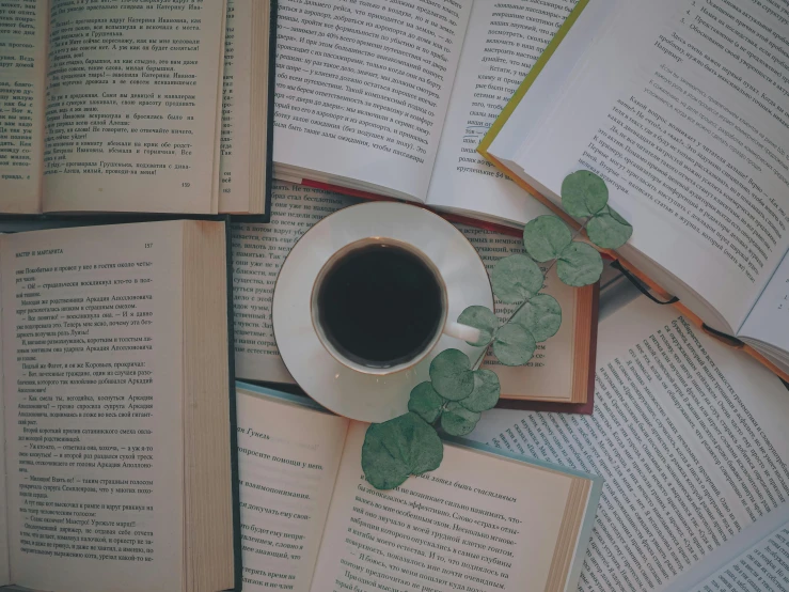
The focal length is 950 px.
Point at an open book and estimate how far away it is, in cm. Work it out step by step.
Pixel: (313, 206)
Opposite edges: (233, 264), (592, 351)
Size in pixels = sqrt((592 - 233)^2 + (351 - 264)^2) = 369 px
Physical size: about 23.7 cm
Distance = focal length * physical size / size in pixels = 950 * 23.7 / 369 = 61.0 cm
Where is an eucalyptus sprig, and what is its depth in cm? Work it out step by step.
Pixel: (505, 340)
Opposite edges: (377, 487), (608, 190)
Size in pixels = sqrt((608 - 377)^2 + (487 - 190)^2) = 376 px
Physical size: about 21.8 cm
Distance = focal length * physical size / size in pixels = 950 * 21.8 / 376 = 55.1 cm
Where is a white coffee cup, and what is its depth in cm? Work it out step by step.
Pixel: (412, 356)
Opposite edges: (312, 287), (478, 339)
Size in pixels = sqrt((478 - 312)^2 + (339 - 287)^2) = 174 px
Physical size: about 10.1 cm
Distance = focal length * physical size / size in pixels = 950 * 10.1 / 174 = 55.1 cm
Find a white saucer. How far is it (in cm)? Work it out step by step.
Pixel: (304, 275)
Opposite edges: (304, 390), (439, 217)
Size in pixels = sqrt((439 - 304)^2 + (390 - 217)^2) = 219 px
Physical size: about 13.3 cm
Distance = focal length * physical size / size in pixels = 950 * 13.3 / 219 = 57.7 cm
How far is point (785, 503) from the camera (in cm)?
60.5
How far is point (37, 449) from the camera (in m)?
0.580
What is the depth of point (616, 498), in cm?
60.9
